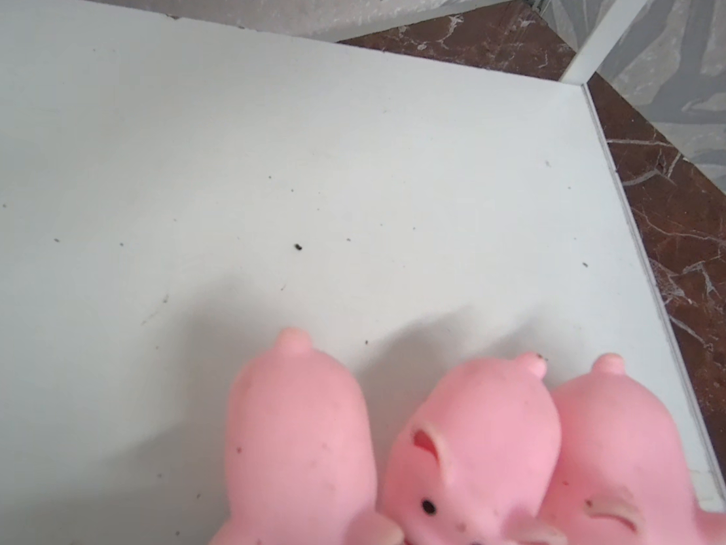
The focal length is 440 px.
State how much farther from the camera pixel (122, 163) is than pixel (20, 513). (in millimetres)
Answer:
Roughly 50 mm
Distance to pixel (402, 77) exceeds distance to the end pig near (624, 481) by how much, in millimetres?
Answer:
Roughly 92 mm
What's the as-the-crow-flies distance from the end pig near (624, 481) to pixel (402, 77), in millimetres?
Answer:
Roughly 152 mm
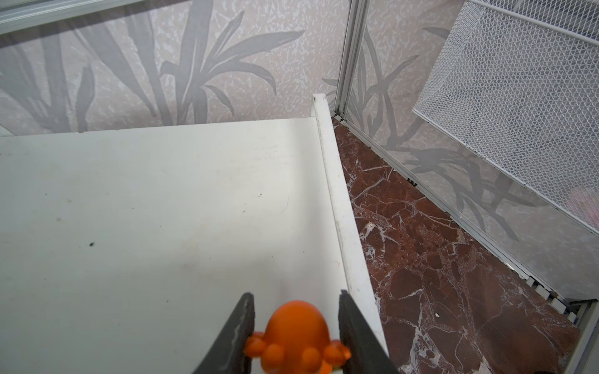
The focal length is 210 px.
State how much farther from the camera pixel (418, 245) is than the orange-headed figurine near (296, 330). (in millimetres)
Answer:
Roughly 405 mm
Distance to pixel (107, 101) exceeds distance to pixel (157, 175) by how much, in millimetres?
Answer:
Roughly 183 mm
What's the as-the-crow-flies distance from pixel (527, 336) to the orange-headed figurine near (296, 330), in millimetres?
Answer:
Roughly 577 mm
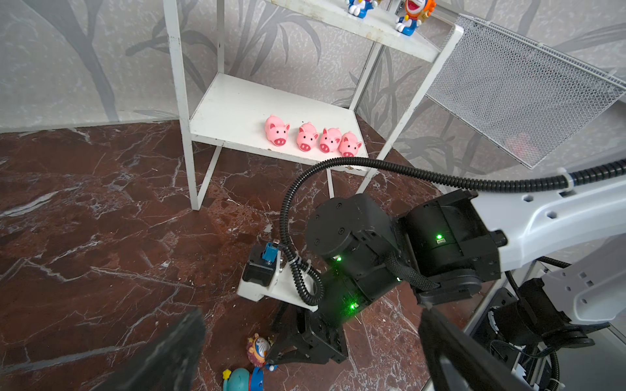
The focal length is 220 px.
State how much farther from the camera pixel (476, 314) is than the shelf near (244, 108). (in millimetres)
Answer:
Roughly 59 mm
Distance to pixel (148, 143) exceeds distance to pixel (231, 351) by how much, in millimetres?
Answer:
Roughly 186 mm
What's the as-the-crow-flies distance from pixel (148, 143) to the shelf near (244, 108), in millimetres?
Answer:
Roughly 269 mm
